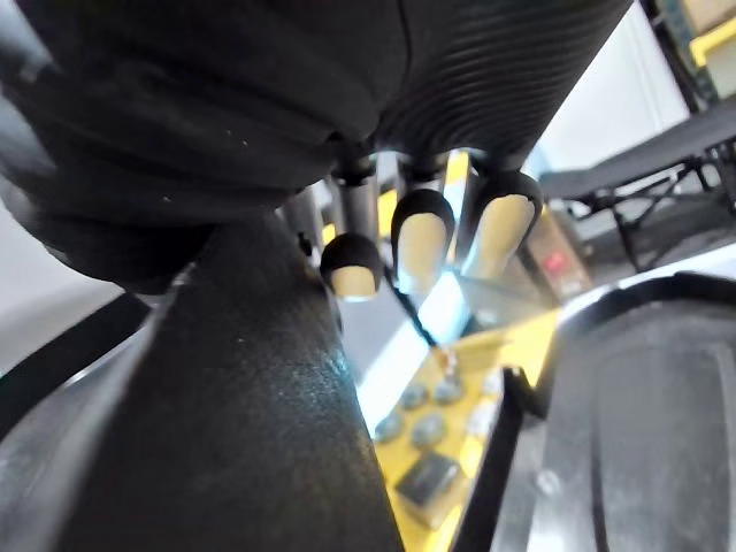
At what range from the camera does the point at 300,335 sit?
0.246 ft

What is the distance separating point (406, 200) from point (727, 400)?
0.248 metres

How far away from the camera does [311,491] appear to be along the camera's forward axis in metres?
0.051

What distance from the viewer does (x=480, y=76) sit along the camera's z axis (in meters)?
0.061

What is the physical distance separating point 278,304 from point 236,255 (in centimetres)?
1.3

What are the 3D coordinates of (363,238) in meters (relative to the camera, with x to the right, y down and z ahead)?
(0.002, -0.017, 0.114)

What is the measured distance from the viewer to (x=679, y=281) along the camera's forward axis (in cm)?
29.9

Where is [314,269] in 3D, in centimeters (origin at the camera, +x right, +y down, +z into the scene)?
(-1.4, -0.6, 11.0)

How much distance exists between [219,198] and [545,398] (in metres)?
0.304

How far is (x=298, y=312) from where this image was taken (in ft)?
0.262

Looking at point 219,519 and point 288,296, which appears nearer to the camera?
point 219,519

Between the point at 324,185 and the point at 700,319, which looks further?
the point at 700,319

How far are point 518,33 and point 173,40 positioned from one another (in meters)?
0.049

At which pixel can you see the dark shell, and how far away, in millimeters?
[253,403], 49 millimeters

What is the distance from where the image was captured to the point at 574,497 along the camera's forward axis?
210mm

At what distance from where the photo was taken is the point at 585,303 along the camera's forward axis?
0.350 meters

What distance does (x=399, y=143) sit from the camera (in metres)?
0.082

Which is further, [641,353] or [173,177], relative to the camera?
[641,353]
